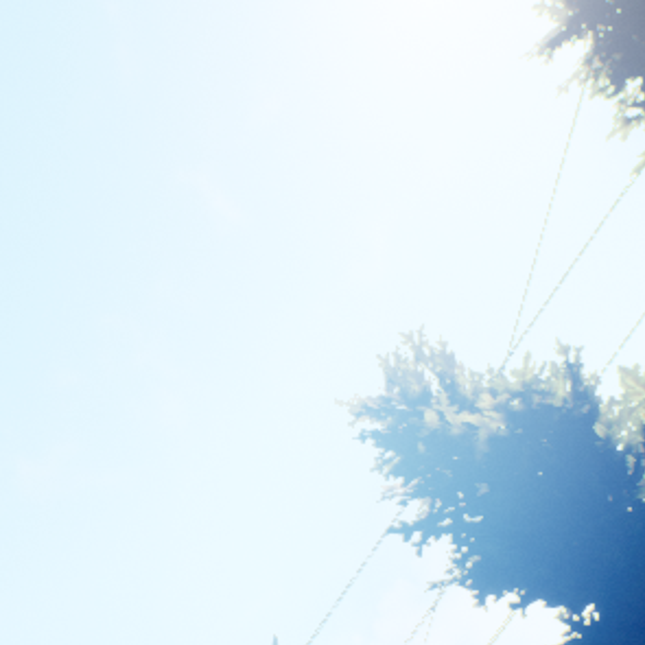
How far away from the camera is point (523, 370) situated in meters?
7.67

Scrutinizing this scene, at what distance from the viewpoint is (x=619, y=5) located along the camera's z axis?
9471 millimetres

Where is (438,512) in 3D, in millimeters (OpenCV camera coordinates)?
(1246, 2109, 7438)

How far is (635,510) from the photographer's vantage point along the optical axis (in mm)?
5996

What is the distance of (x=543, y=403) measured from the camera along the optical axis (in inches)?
286

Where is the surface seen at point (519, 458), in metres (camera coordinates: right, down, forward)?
(2.18, 1.58, 7.85)

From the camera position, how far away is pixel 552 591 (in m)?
7.09

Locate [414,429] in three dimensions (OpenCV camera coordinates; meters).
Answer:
(1.09, 1.36, 8.44)

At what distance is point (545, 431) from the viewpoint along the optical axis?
24.7ft

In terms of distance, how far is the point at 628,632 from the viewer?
562 cm

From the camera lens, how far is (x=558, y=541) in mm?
6823

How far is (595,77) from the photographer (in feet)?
33.3
